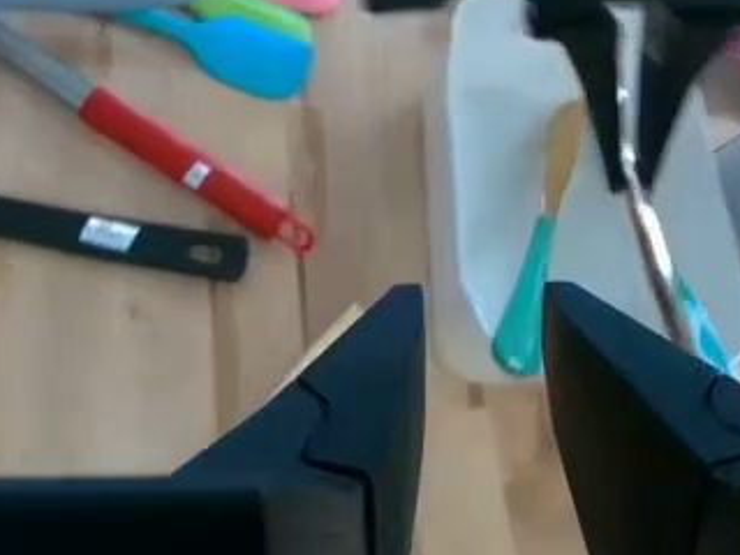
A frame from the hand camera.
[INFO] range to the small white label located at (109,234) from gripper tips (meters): 0.292
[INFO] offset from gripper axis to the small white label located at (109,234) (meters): left 0.160 and down 0.087
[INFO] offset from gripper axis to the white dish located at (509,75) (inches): right 1.5 and down 1.4
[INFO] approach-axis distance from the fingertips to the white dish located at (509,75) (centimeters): 34.2
